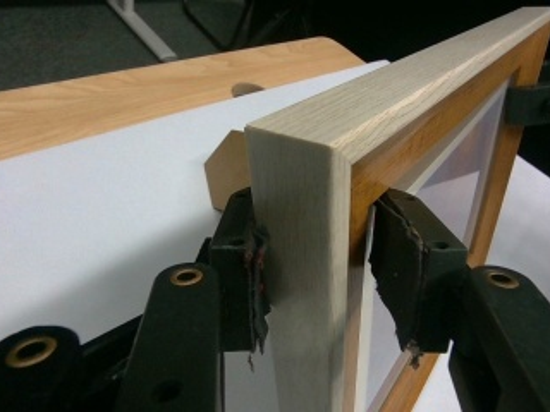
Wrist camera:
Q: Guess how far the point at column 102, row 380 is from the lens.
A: Approx. 0.059 m.
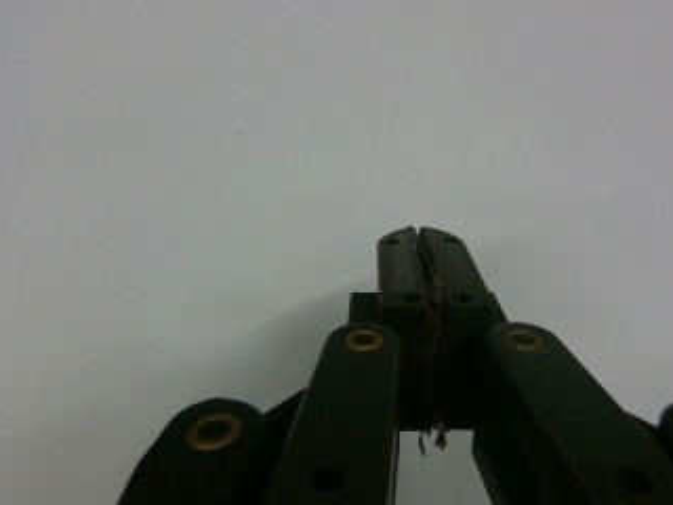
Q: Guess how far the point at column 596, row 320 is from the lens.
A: Approx. 0.137 m.
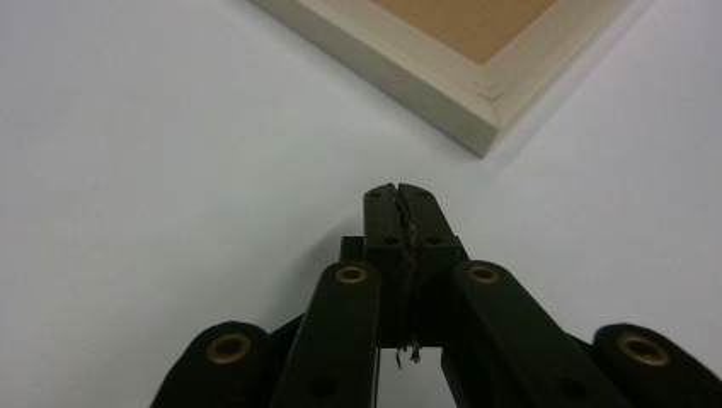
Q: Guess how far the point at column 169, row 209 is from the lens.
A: Approx. 0.136 m.
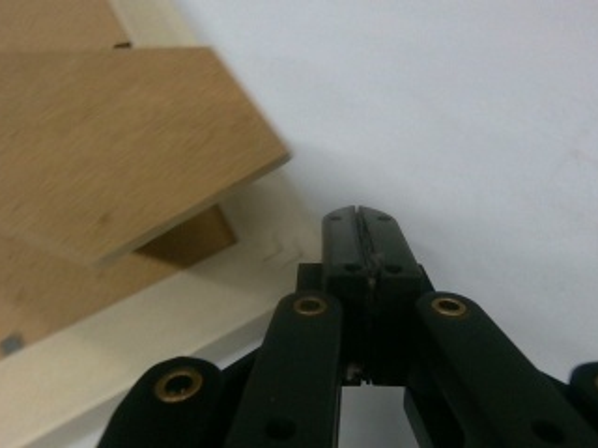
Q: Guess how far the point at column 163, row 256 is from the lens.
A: Approx. 0.131 m.
